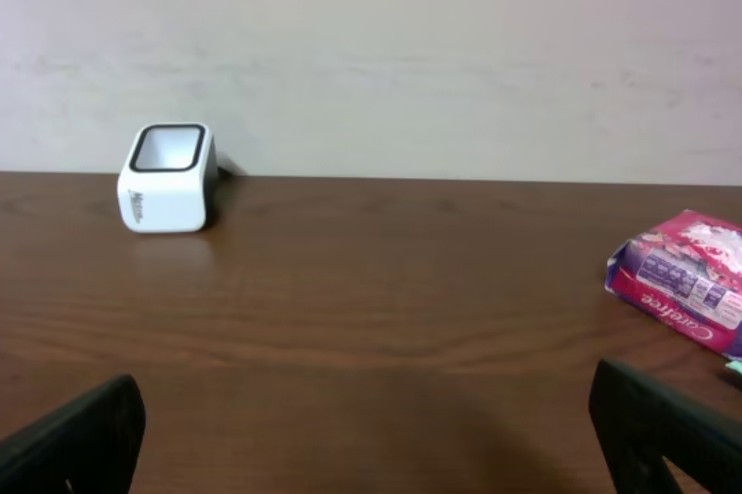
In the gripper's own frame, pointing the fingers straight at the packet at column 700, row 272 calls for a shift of 0.259 m right and 0.086 m down.
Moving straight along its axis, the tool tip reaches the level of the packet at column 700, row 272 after 0.226 m.
